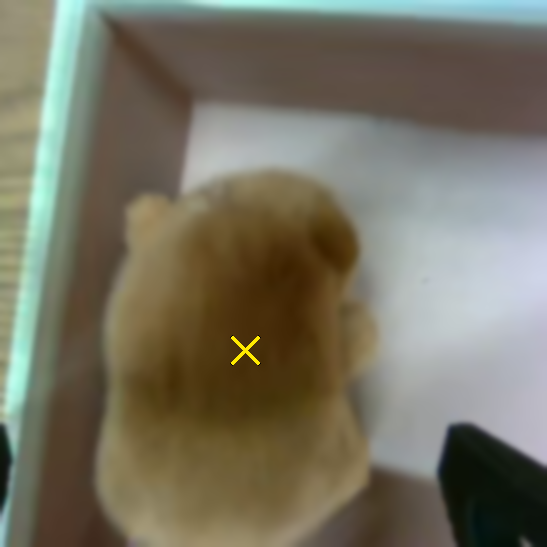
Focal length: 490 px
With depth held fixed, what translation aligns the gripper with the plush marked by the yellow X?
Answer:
Right: 0.3 inches; up: 0.1 inches
